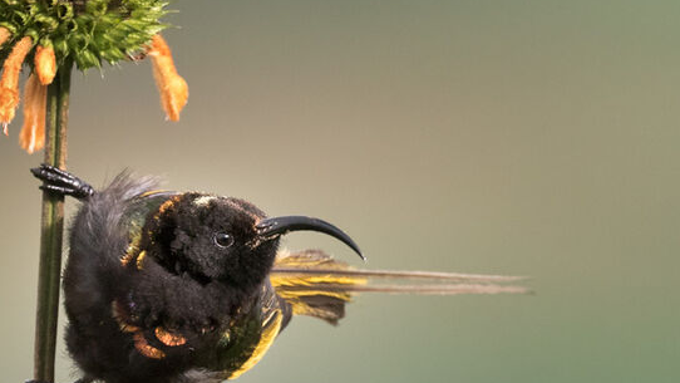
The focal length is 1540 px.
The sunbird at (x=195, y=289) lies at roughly 38.8 cm from the camera.
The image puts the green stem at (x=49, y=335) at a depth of 35.1 cm.
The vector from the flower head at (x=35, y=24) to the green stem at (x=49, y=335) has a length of 7.4 cm.
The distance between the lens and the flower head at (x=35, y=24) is 36.4 cm.
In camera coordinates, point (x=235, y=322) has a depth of 40.1 cm.
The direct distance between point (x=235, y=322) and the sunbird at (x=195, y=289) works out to 1.8 cm.
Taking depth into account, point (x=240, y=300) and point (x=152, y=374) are 2.9 cm apart.
